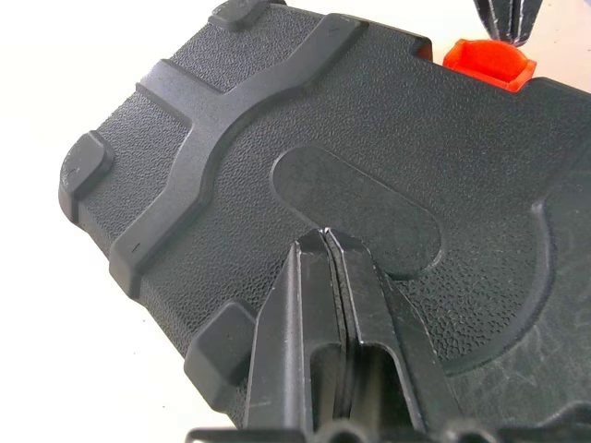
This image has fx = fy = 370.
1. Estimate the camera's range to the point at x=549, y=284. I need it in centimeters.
8.6 centimetres
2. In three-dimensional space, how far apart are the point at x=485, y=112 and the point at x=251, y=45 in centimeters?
10.0 centimetres
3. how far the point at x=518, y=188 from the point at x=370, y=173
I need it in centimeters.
4.1 centimetres
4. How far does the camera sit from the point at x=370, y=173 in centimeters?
11.4 centimetres
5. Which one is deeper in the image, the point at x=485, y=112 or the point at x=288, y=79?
the point at x=288, y=79
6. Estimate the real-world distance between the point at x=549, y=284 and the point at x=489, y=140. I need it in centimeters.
4.6 centimetres
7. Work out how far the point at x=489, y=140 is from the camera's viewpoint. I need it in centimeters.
10.9 centimetres
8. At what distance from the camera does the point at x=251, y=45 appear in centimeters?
15.7 centimetres
